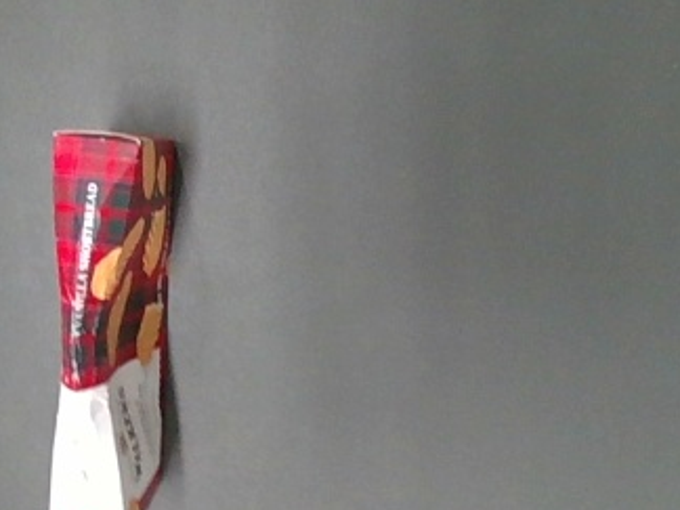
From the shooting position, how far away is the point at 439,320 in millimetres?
501

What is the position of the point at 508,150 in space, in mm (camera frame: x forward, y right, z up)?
(492, 96, 59)

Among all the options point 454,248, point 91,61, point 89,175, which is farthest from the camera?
point 454,248

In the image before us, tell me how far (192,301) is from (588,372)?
24.7 cm

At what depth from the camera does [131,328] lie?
433 mm

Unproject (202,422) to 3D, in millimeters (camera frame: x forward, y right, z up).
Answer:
(496, -86, -105)

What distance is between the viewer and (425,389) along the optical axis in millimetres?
505

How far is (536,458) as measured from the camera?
516 millimetres

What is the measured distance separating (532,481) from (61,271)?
32.2cm

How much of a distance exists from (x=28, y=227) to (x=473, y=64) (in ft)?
0.90

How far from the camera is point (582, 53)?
0.49 meters

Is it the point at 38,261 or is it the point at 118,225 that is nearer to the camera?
the point at 118,225

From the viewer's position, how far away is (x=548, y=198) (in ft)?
1.63

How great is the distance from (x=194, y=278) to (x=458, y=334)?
6.46 inches

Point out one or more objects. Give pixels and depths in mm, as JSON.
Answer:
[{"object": "red cookie box", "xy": [108, 345], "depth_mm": 399}]

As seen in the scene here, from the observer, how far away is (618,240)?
504mm

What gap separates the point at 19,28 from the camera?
0.46m

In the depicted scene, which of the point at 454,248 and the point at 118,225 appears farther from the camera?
the point at 454,248
